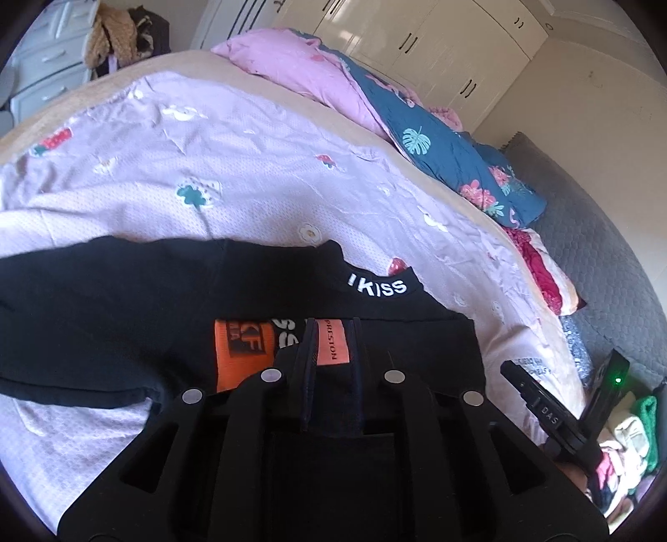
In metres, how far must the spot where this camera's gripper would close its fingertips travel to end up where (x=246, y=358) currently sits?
0.10

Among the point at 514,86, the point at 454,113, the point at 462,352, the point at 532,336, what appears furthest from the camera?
the point at 514,86

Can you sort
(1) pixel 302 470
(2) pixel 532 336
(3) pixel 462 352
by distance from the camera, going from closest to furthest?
(1) pixel 302 470, (3) pixel 462 352, (2) pixel 532 336

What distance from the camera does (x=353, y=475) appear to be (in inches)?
6.31

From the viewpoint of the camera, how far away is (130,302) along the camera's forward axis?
0.15 m

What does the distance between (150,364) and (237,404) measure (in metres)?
0.13

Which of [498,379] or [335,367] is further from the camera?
[498,379]

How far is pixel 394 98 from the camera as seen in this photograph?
2.838 feet

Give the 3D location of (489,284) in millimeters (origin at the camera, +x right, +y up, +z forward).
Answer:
(377, -45, 539)

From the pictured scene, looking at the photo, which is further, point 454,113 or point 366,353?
point 454,113

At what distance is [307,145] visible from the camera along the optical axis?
1.570 ft

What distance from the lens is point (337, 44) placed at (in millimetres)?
1727

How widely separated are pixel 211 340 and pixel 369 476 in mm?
176

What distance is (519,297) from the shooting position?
1.944 ft

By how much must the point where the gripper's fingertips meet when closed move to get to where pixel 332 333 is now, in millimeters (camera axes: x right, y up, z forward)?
(-1, -31, 114)

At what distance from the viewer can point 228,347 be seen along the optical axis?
0.18 metres

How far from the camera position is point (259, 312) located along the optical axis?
0.22 m

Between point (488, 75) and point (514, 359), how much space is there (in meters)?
2.90

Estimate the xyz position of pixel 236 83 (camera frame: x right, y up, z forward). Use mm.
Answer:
(-308, 581, 626)

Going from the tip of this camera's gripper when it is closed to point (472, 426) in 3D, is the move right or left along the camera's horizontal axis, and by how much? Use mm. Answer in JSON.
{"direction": "right", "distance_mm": 37}

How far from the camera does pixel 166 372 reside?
0.14 metres

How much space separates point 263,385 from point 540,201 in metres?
1.82

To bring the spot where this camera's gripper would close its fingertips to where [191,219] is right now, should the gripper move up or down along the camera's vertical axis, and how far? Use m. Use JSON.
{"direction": "up", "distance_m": 0.083}

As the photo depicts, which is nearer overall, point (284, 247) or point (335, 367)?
point (335, 367)

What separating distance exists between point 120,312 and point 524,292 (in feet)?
2.93

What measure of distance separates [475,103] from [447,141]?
208.2 cm

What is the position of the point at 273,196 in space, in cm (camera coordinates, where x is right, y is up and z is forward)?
(-7.8, 9.0, 32.2)
